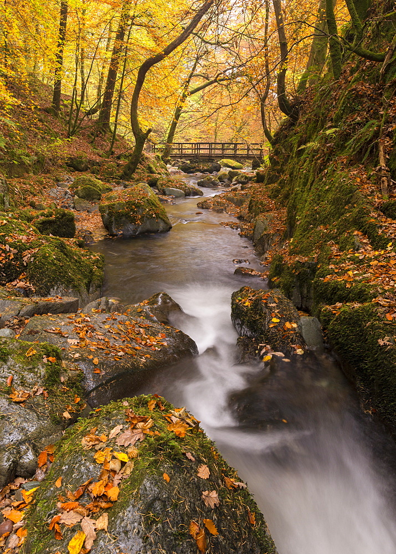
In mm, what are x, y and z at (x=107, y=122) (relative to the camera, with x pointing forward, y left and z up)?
(19141, 5320, 9122)

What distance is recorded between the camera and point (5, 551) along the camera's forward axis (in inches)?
78.9

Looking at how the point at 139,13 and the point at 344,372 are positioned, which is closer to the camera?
the point at 344,372

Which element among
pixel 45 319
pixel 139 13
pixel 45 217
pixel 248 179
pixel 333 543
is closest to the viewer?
pixel 333 543

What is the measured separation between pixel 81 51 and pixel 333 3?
48.3 feet

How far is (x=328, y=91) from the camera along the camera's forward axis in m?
8.64

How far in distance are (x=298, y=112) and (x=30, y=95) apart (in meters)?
12.9

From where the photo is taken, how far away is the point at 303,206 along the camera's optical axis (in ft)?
25.1

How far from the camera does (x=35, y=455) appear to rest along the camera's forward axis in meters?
2.57

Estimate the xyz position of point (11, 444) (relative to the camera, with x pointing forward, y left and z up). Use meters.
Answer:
(2.54, 1.46, -1.31)

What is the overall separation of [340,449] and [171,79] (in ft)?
67.6

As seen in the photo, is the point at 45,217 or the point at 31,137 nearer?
the point at 45,217

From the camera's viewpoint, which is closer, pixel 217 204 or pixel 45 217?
pixel 45 217

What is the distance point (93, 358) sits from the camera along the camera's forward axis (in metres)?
3.94

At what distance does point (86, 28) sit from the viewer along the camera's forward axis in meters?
15.8

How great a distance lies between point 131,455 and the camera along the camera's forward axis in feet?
7.27

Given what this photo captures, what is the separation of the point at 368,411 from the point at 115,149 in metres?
21.2

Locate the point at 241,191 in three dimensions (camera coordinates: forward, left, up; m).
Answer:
(17.56, -2.37, 4.60)

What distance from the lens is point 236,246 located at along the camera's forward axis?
1110cm

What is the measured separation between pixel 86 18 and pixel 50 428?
17749mm

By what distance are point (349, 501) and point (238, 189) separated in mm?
17727

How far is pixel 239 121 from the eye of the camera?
20.2 meters

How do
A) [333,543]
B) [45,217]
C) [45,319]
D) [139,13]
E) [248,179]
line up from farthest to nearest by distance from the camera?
[248,179], [139,13], [45,217], [45,319], [333,543]
